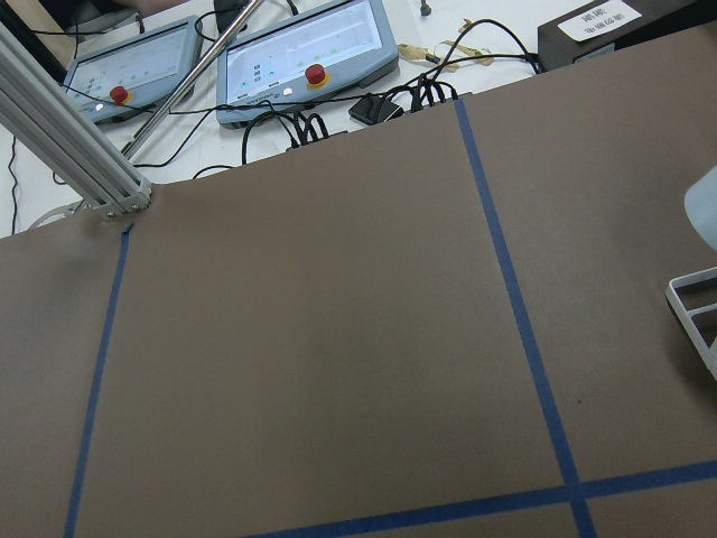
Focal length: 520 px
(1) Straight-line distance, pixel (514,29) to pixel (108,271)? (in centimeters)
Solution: Somewhere around 64.0 cm.
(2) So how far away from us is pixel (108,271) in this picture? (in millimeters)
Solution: Approximately 577 mm.
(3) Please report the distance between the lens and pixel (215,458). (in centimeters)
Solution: Looks like 42.0 cm.
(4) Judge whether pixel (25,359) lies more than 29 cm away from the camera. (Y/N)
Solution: Y
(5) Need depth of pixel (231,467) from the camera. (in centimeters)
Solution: The camera is 41.2 cm from pixel (231,467).
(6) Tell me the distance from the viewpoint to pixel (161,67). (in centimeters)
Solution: It's about 94.0 cm away.
